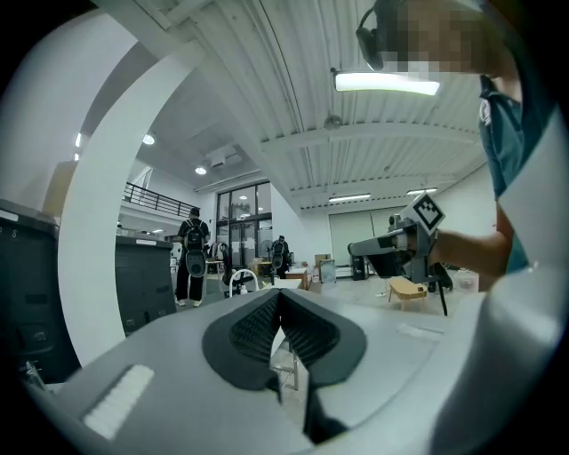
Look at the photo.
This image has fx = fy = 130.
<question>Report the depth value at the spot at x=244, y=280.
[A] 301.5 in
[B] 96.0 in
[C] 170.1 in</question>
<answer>B</answer>
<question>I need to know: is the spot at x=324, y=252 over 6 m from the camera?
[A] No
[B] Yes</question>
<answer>A</answer>
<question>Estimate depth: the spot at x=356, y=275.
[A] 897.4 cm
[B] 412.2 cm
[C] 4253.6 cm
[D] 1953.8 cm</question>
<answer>B</answer>
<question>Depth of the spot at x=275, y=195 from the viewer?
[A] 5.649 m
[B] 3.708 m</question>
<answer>A</answer>
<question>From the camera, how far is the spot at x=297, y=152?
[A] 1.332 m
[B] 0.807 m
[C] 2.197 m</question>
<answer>C</answer>
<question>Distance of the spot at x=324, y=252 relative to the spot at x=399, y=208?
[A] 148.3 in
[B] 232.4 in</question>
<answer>A</answer>
